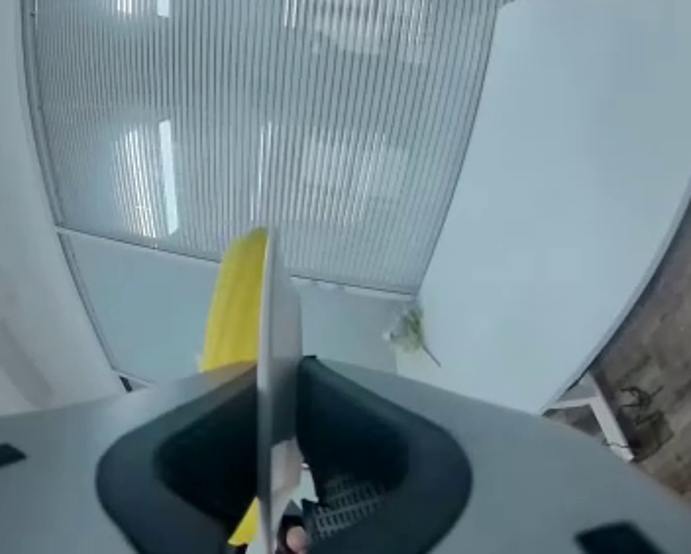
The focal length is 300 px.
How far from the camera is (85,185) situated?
0.835 metres

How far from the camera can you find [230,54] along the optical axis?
60.7 cm

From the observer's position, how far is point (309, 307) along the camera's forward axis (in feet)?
3.724

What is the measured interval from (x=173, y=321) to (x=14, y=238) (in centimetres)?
104.4

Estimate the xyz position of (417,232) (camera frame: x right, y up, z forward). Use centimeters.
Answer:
(23.0, 13.6, 94.5)

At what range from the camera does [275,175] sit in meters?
0.830

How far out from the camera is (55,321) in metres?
1.356

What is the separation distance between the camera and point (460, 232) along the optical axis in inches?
31.35

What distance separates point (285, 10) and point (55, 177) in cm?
112.2

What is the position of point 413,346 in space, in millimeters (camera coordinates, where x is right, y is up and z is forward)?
(218, -225, 979)

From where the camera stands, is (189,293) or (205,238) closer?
(205,238)

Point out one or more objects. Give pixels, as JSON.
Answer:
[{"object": "plate", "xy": [267, 366]}, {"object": "table", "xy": [580, 167]}, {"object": "corn", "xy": [238, 297]}]

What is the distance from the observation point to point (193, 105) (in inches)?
27.05

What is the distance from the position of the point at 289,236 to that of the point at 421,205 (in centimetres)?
43.0

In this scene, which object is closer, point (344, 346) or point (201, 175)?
point (201, 175)

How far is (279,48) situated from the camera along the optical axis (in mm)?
607

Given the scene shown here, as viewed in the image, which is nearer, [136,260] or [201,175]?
[201,175]

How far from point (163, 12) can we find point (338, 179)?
71.6 cm
